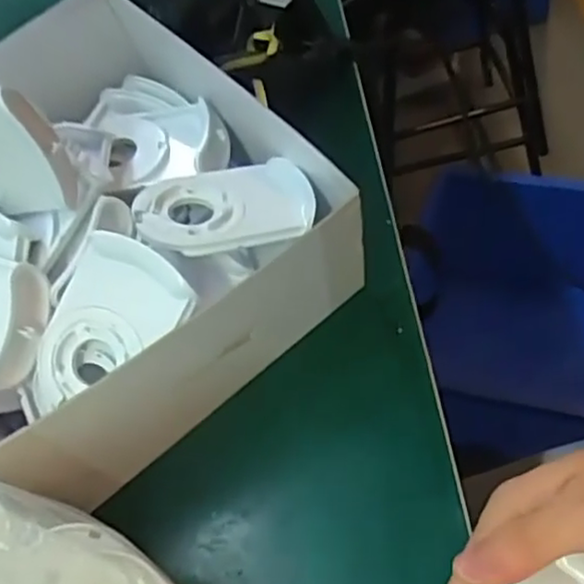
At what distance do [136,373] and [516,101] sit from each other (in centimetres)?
127.2

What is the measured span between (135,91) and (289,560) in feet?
0.916

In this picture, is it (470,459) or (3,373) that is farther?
(470,459)

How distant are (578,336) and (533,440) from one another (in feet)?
0.878

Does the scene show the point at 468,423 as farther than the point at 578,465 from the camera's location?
Yes

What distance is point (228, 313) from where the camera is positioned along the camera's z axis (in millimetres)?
304

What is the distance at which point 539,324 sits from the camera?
1198 mm

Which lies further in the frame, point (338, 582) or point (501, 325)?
point (501, 325)

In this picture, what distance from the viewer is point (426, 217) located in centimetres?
119.1

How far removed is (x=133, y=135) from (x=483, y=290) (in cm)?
94.3

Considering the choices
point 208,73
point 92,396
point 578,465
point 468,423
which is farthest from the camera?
point 468,423

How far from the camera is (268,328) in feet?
1.131

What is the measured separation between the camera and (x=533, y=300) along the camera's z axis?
120.6 centimetres

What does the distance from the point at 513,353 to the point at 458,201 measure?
0.296 m

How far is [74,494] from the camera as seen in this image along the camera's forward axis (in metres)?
0.334

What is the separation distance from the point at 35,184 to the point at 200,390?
0.123 meters

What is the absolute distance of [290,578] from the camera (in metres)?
0.309

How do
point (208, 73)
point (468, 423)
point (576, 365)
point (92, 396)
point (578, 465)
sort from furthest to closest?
point (576, 365)
point (468, 423)
point (208, 73)
point (92, 396)
point (578, 465)

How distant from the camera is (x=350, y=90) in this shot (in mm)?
472

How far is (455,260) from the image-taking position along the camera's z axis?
3.990 feet

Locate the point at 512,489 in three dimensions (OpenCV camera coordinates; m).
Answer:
(0.089, 0.080, 0.257)

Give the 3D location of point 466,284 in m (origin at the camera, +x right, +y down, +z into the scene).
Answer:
(0.326, -0.014, 1.227)

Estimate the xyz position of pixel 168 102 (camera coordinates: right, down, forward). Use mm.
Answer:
(-69, -108, 413)
